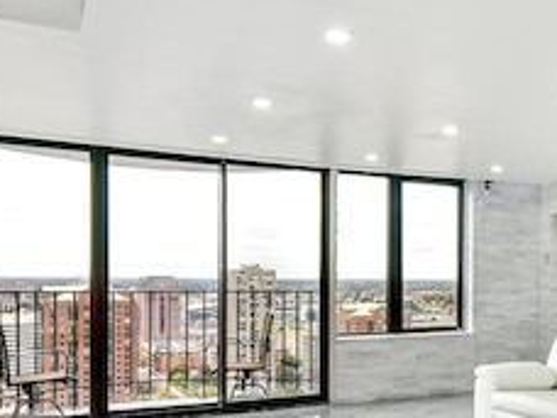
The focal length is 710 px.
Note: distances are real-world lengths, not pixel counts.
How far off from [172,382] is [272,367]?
0.98m

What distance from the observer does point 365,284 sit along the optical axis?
25.4 feet

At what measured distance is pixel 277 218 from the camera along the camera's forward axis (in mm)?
7601

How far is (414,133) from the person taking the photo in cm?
571

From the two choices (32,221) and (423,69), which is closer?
(423,69)

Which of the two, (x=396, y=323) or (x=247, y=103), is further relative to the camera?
(x=396, y=323)

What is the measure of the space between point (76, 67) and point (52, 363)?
3.34 m

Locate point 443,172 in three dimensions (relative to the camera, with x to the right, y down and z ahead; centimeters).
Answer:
(179, -41, 763)

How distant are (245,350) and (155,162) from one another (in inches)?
78.7

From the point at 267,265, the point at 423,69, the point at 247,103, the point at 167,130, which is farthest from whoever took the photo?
the point at 267,265

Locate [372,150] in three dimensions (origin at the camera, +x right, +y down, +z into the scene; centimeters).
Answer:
(88, -53, 660)

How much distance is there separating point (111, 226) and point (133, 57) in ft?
9.90

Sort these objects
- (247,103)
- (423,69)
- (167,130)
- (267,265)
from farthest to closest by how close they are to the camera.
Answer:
(267,265), (167,130), (247,103), (423,69)

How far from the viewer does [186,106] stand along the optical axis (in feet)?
17.7

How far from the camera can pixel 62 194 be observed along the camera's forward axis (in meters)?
7.08

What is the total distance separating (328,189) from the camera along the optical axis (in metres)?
7.68

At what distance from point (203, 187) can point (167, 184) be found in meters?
0.34

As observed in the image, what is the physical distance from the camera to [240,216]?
744 cm

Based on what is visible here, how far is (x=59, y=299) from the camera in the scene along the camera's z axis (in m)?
6.98

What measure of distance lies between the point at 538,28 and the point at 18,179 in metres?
5.06

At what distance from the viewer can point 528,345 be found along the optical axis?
313 inches

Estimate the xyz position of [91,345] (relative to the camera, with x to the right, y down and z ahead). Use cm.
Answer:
(-157, 125, 686)

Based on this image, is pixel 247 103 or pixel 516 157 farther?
pixel 516 157
